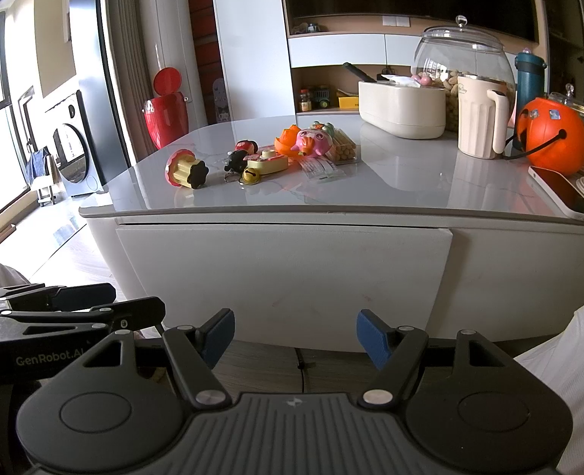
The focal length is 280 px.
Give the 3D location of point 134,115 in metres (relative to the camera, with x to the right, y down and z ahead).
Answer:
(-1.068, -0.832, 1.557)

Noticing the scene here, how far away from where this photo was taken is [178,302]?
452 millimetres

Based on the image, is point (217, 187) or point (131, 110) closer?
point (217, 187)

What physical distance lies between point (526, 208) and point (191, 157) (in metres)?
0.478

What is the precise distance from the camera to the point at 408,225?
0.300 meters

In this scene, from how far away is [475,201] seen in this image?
0.289 m

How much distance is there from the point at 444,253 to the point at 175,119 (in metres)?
1.760

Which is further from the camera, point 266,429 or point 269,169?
point 269,169

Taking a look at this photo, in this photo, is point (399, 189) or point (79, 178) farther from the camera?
point (79, 178)

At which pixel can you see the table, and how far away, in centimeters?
[406, 187], 33.2 centimeters

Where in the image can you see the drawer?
[284,279]

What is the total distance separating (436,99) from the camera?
18.04 inches

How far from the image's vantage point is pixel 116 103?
1450 mm

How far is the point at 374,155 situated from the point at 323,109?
165.5 cm

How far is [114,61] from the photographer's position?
1308 millimetres

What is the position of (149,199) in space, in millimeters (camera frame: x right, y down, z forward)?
(-223, -61, 397)

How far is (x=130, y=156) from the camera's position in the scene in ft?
5.429

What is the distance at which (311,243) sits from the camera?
336 mm

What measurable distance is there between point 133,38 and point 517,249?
2.276 metres
